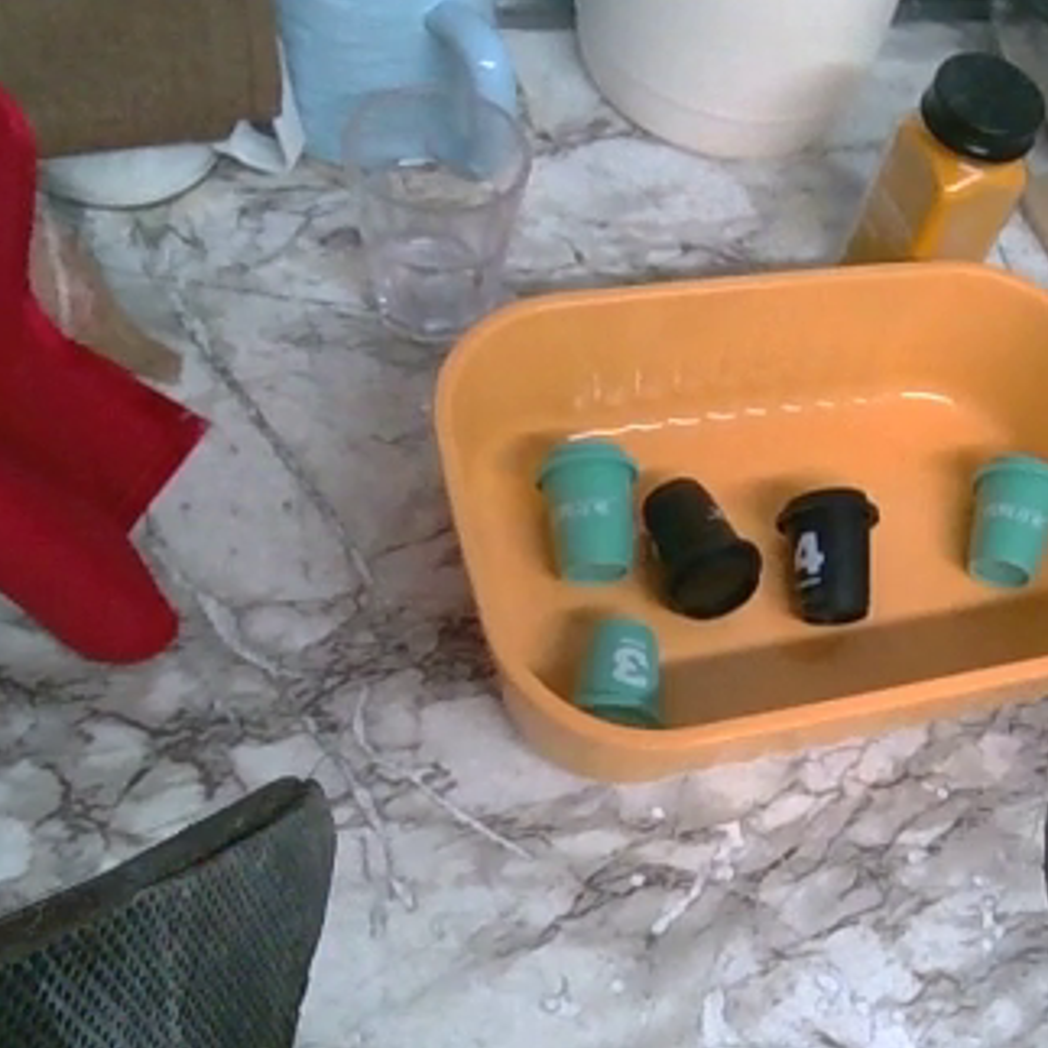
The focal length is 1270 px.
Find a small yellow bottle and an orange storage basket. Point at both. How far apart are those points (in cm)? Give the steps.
Small yellow bottle: at (945, 189), depth ≈ 46.1 cm
Orange storage basket: at (874, 377), depth ≈ 49.8 cm
Gap across the image ≈ 6.4 cm
Depth gap = 49.8 − 46.1 = 3.7 cm
Straight-line distance = √(gap across the image² + depth gap²) = √(6.4² + 3.7²) = 7.4 cm
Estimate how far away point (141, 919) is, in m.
0.102
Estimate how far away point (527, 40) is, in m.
0.566
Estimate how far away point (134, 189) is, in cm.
47.3
